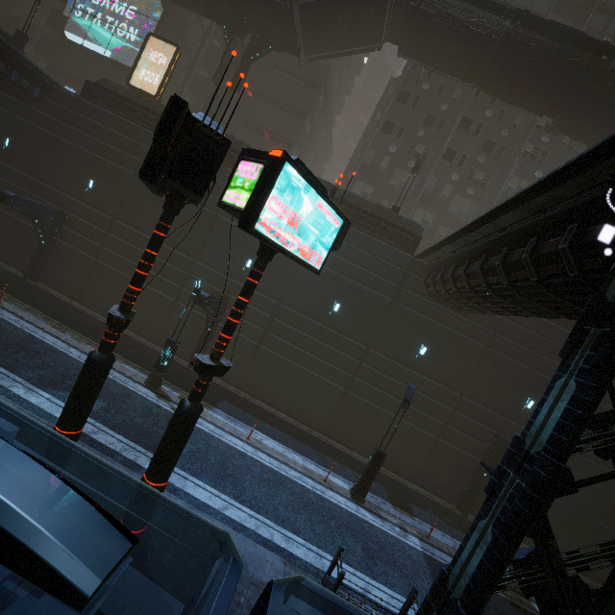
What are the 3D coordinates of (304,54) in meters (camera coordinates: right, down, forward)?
(-0.26, -19.35, 23.50)

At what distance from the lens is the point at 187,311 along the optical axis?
63.1 ft

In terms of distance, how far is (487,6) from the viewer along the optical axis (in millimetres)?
17984

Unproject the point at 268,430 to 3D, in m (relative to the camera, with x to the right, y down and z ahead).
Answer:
(-2.02, 6.37, 15.98)

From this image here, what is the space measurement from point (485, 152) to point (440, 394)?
77.9ft

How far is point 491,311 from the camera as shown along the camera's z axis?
42.8 feet

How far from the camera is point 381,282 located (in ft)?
59.5

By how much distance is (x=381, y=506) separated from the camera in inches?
560

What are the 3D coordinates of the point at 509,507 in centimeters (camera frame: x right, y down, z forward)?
(350, 347, 532)

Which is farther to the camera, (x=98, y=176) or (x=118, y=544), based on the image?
(x=98, y=176)

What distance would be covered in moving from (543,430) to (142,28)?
43.7 m

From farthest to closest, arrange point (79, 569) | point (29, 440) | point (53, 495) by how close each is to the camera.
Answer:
point (29, 440), point (53, 495), point (79, 569)

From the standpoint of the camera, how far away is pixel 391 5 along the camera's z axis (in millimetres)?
20641

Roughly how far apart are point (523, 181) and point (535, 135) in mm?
3996

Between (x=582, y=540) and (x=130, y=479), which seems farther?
(x=582, y=540)

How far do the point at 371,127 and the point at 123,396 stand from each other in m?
30.1

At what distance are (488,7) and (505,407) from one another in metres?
23.4

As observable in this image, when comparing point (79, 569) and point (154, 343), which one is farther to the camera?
point (154, 343)

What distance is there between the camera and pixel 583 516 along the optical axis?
1723cm

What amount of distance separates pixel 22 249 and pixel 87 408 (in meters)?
20.2

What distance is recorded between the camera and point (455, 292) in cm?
1384

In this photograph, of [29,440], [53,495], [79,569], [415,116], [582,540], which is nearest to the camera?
[79,569]

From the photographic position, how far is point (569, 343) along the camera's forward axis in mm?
5754
